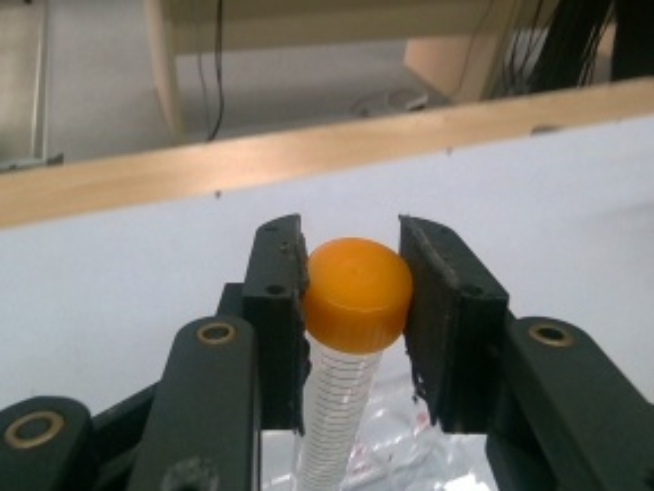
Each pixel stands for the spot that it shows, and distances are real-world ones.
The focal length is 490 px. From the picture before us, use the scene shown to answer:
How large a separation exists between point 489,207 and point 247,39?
1251mm

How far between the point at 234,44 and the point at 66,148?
688 millimetres

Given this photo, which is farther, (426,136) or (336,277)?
(426,136)

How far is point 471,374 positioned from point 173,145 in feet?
5.592

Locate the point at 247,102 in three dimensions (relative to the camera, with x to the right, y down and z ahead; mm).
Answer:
(-316, -566, 1944)

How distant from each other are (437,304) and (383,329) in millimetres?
13

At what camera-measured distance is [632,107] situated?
1.865 feet

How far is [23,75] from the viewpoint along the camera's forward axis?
1.983 meters

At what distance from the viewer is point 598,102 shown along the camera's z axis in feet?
1.869

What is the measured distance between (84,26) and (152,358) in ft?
9.083

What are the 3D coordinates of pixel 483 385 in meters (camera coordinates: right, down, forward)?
(0.025, 0.023, 0.080)

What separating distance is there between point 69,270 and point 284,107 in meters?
1.746

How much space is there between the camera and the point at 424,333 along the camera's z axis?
0.089 metres

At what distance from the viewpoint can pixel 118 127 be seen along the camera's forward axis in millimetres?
1729

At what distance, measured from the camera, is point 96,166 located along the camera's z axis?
395mm

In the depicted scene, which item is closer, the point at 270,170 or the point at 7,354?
the point at 7,354

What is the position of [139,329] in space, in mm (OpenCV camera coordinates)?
(-99, 44, 254)

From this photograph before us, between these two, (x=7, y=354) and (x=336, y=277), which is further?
(x=7, y=354)

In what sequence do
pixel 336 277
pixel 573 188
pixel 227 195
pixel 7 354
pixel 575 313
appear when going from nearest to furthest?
1. pixel 336 277
2. pixel 7 354
3. pixel 575 313
4. pixel 227 195
5. pixel 573 188

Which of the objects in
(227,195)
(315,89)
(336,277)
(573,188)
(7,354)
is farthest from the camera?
(315,89)

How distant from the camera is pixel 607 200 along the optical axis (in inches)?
15.23

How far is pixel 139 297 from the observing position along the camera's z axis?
0.888ft

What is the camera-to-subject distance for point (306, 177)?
374 millimetres
